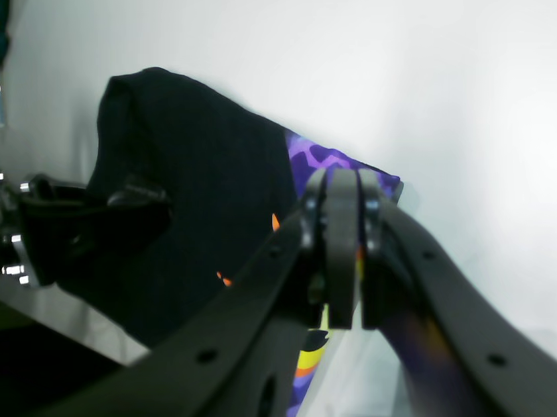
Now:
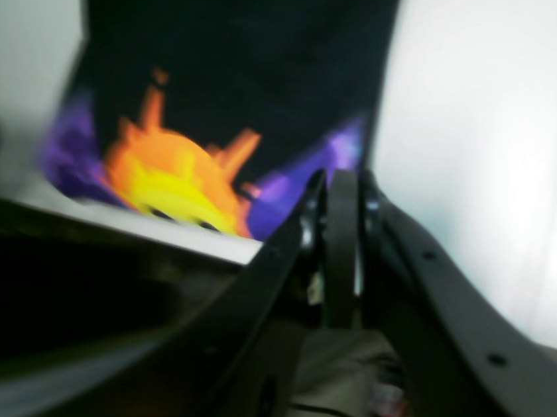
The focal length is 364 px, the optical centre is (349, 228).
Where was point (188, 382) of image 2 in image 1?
on the gripper
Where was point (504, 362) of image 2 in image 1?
on the gripper
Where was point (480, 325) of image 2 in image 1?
on the gripper
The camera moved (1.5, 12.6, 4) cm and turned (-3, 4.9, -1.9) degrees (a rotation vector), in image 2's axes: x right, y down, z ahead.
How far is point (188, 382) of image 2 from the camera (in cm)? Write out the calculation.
In image 1: it moves with the camera, so can't triangulate
Estimated depth ≈ 5.2 cm
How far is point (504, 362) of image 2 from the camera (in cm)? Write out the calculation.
In image 1: it moves with the camera, so can't triangulate
Estimated depth ≈ 5.8 cm
